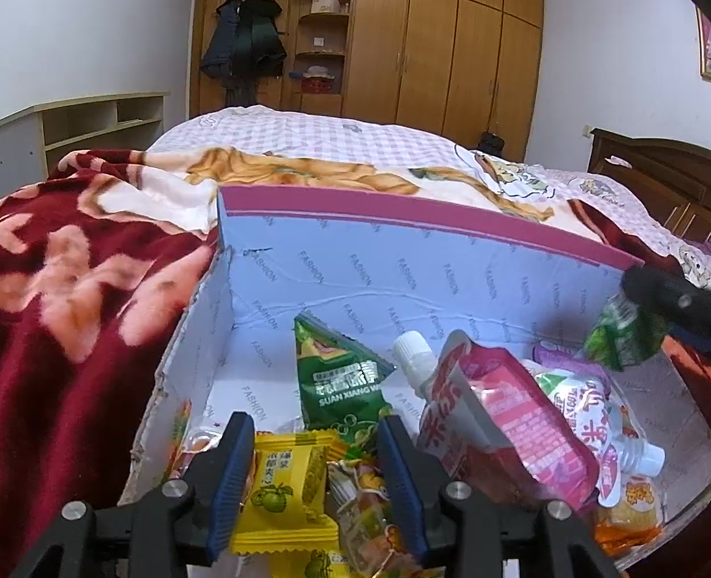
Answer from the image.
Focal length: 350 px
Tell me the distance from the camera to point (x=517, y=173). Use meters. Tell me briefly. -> 0.868 m.
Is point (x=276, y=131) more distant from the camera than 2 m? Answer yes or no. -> no
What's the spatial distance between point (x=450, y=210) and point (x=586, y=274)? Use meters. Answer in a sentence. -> I'd say 0.109 m.
